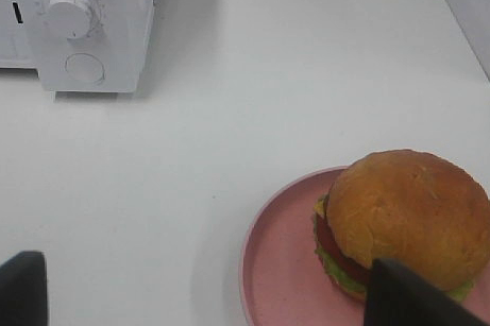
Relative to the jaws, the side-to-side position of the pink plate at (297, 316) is 61mm to the right.
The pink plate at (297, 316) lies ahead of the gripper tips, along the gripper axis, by 194mm.
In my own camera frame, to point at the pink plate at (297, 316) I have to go down.
